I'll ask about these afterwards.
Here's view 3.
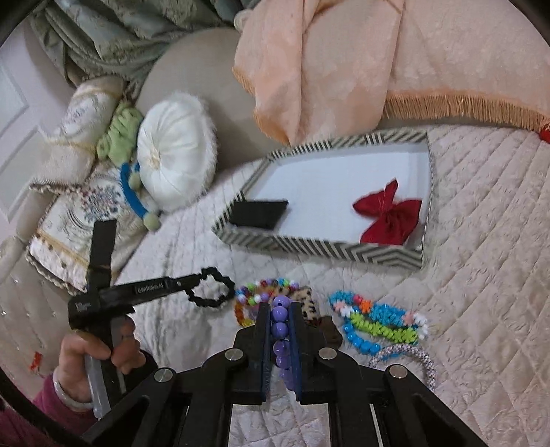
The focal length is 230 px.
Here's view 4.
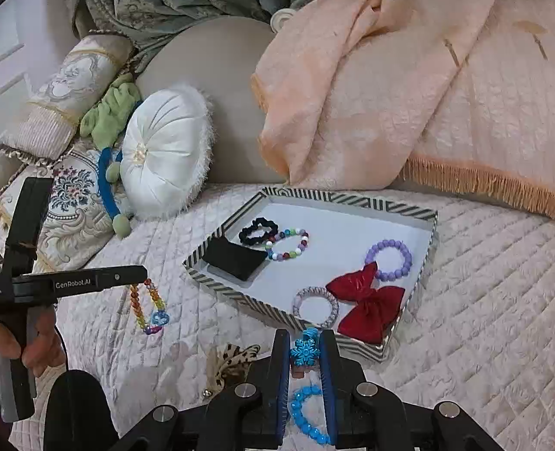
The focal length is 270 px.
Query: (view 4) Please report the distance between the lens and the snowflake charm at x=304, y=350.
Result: 114 millimetres
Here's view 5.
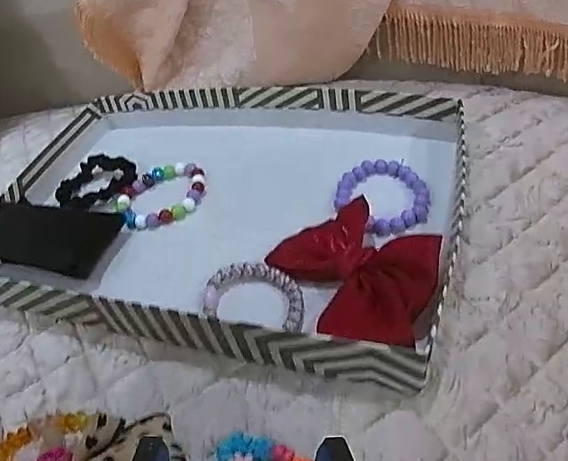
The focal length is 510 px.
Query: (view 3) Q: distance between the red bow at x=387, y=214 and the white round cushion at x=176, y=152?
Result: 566 millimetres
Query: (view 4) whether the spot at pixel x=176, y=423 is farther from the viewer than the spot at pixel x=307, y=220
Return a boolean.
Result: False
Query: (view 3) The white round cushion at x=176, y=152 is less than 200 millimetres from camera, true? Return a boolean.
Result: False
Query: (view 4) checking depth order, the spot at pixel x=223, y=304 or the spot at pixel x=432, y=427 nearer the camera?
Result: The spot at pixel x=432, y=427
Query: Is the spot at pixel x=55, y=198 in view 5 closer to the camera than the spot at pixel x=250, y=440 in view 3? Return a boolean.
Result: False
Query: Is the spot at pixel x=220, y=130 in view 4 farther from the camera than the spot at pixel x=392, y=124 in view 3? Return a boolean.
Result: True
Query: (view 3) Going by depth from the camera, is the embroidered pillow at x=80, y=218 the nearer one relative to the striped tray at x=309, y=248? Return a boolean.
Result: False
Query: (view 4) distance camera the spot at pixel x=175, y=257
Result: 507 millimetres
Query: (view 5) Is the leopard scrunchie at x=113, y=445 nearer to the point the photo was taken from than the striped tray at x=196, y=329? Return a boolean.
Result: True
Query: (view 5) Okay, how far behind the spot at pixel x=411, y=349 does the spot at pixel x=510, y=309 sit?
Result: 53 millimetres
